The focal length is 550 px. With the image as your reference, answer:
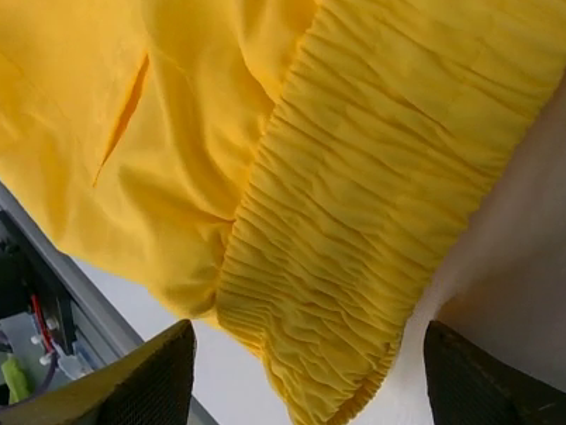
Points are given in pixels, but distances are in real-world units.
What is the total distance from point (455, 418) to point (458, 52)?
0.243 feet

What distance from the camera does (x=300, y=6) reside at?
5.55 inches

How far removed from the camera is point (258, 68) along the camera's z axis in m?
0.15

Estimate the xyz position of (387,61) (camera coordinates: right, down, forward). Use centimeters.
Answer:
(2.1, -3.0, 11.2)

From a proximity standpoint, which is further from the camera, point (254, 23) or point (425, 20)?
point (254, 23)

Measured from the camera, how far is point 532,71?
0.10m

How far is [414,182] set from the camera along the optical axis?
0.12 metres

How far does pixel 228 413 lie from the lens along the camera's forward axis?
0.962 feet

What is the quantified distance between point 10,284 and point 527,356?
1.700 feet

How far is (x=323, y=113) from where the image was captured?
122 mm

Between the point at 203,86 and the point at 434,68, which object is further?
the point at 203,86

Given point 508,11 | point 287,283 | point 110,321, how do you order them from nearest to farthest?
point 508,11 → point 287,283 → point 110,321

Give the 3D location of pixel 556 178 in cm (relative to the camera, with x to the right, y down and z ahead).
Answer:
(6.2, -0.8, 12.5)

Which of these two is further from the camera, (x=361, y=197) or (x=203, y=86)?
(x=203, y=86)

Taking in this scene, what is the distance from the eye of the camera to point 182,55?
0.17 meters

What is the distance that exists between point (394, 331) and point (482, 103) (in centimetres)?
5.6

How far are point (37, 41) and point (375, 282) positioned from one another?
211 millimetres

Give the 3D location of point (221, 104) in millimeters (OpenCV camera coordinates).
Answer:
(-18, -31, 165)

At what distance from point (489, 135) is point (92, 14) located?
0.19 meters

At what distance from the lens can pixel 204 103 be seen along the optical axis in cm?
17.0

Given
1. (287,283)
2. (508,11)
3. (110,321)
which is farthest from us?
(110,321)

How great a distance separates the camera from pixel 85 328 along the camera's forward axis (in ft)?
1.57
